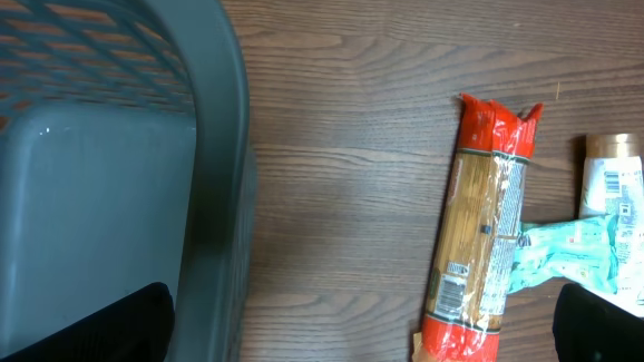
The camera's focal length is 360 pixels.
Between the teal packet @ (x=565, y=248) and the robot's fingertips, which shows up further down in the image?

The robot's fingertips.

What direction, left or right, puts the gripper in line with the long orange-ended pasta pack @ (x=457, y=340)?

Right.

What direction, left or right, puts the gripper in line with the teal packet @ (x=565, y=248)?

Right.

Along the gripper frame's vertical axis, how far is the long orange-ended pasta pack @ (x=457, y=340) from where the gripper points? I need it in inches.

Down: 9.7 in.

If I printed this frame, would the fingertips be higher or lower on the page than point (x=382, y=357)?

Higher.

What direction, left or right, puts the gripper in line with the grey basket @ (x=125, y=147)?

Left.

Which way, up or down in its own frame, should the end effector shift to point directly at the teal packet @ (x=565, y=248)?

Down.

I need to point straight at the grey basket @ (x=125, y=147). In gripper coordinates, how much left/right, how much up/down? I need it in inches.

Left: 9.2 in and down: 2.4 in.

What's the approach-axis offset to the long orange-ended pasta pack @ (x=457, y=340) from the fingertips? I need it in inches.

7.5 in.

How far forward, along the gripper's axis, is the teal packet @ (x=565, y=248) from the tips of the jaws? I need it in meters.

0.244 m.

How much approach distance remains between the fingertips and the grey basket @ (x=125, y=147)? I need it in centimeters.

26.5 cm.

